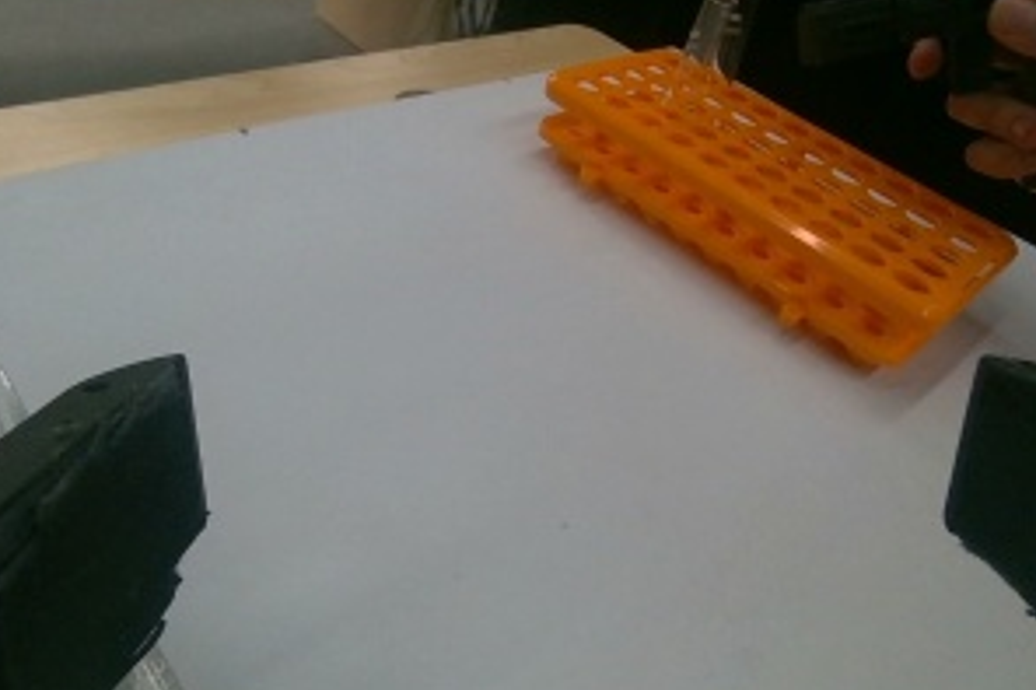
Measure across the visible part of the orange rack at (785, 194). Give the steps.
Actual size: about 23.8 cm
Opposite edges: (546, 84), (955, 313)
Size in the image = sqrt((955 - 546)^2 + (313 - 84)^2) = 469 px
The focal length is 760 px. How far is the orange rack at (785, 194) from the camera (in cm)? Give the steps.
Distance from the camera = focal length * actual size / size in the image = 760 * 23.8 / 469 = 38.6 cm
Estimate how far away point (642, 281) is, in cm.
38.4
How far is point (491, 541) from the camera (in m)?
0.257
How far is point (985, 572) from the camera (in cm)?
28.9
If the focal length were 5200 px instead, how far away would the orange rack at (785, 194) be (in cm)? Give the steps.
Distance from the camera = focal length * actual size / size in the image = 5200 * 23.8 / 469 = 263.9 cm
